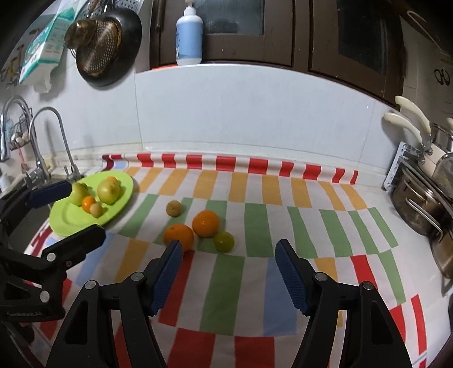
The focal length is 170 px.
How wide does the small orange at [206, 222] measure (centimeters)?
3.7

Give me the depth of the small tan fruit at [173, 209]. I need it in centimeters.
27.2

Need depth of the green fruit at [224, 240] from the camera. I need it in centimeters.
22.2

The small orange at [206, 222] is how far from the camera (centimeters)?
23.5

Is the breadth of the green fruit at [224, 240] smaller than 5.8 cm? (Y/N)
Y.

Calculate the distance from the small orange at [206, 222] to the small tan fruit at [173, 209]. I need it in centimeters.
7.2

